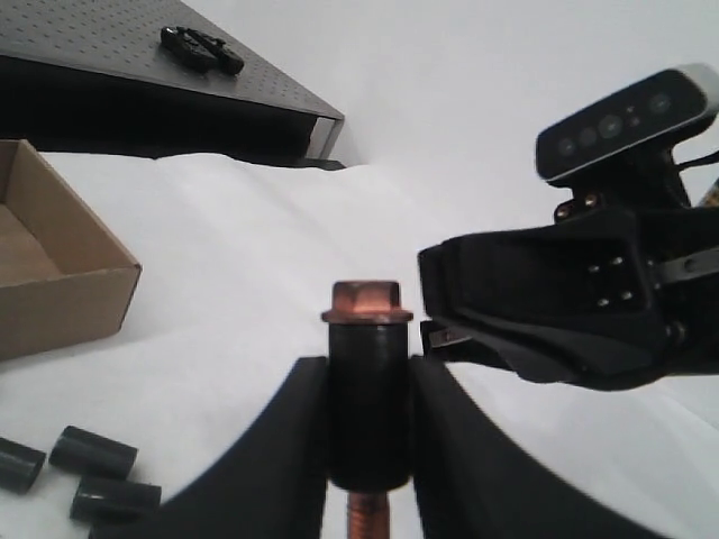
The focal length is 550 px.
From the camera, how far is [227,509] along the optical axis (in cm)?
6.6

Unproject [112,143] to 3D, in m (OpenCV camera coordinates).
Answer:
(-0.253, -0.105, 0.572)

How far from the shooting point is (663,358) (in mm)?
172

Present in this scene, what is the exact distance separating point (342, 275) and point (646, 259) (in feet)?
1.182

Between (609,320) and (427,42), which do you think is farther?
(427,42)

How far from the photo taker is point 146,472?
267mm

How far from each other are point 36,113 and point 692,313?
0.549 m

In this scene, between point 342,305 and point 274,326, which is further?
point 274,326

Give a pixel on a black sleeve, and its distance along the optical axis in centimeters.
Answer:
(365, 434), 10.4 centimeters

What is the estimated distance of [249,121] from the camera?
2.369 ft

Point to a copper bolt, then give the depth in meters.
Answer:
(363, 303), 0.110 meters

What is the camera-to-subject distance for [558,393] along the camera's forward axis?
516mm

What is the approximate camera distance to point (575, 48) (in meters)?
0.650

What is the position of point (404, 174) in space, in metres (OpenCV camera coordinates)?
(0.065, -0.105, 0.810)

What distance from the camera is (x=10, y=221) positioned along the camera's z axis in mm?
376

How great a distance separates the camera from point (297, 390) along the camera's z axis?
98mm

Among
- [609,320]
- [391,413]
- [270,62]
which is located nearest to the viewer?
[391,413]

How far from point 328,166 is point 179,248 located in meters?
0.423

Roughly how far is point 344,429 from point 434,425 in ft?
0.079
